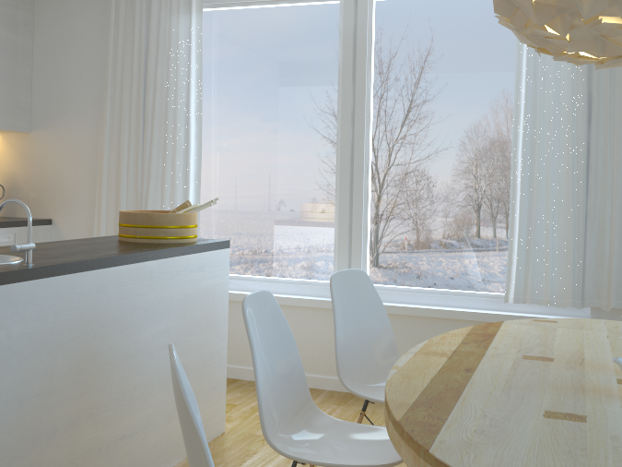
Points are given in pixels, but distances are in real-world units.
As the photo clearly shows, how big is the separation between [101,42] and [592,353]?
3950 millimetres

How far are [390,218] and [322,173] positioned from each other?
500mm

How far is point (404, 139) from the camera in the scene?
490 cm

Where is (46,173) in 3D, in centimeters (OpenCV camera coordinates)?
(-185, -42, 558)

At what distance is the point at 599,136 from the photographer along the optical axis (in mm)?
4415

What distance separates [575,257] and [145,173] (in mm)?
2644

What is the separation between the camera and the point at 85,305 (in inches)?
113

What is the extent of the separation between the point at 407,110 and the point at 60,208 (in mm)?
2476

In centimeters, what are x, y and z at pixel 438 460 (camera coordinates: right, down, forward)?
(24, 43, 160)

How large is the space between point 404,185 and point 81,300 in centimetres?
253

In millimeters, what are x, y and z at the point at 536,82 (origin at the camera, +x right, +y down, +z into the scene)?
(1243, -833, 4529)

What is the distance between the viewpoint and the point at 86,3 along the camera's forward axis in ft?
17.8

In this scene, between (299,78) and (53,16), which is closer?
(299,78)

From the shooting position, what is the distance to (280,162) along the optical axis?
515 centimetres

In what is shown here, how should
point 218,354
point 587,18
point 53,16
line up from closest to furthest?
point 587,18
point 218,354
point 53,16

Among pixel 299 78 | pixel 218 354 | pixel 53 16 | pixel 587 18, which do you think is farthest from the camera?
pixel 53 16

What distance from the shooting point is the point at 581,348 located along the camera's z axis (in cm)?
275

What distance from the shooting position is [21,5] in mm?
5429

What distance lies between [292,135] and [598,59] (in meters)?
2.94

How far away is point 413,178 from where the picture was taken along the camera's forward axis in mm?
4896

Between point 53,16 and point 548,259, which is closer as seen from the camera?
point 548,259

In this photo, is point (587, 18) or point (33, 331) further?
point (33, 331)

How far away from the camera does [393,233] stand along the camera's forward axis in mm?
4948
